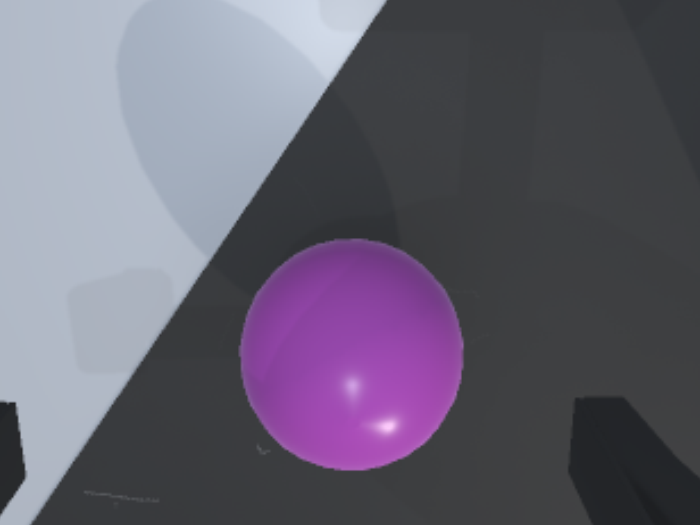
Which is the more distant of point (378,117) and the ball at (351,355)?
The farther one is point (378,117).
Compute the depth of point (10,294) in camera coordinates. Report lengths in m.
About 0.202 m from the camera.
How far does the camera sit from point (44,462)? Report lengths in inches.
The depth is 9.0 in.
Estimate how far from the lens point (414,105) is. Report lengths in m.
That's 0.177 m.
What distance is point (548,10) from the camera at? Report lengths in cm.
16.7 cm, roughly.
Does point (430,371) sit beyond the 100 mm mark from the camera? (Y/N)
Y
